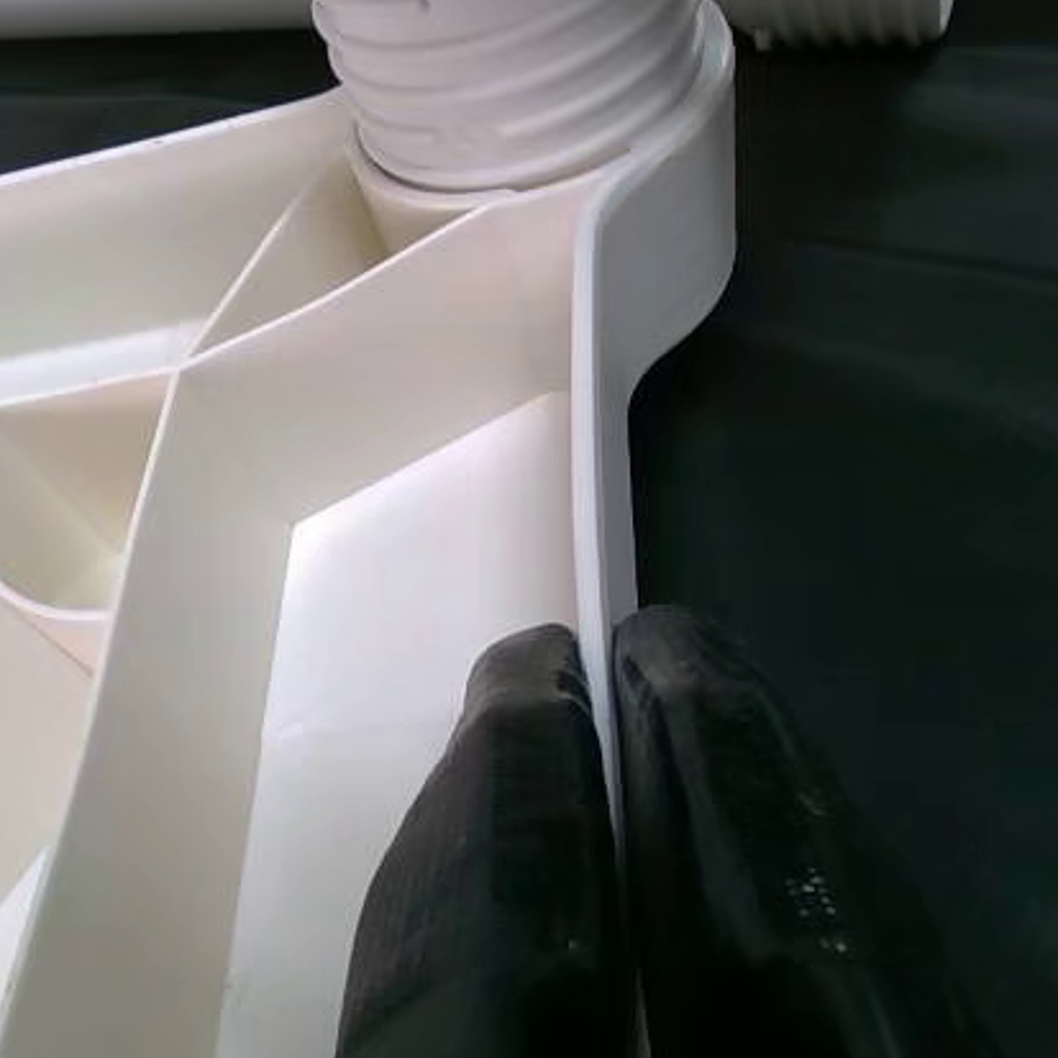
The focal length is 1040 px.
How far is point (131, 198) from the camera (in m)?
0.184
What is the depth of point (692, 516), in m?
0.153
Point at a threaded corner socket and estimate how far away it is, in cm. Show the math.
Pixel: (508, 75)
Edges: (347, 97), (680, 97)
Size in pixels = 680 - 347 = 333 px
True size ≈ 4.6 cm
Depth = focal length × true size / size in pixels = 1040 × 4.6 / 333 = 14.4 cm
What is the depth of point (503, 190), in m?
0.140
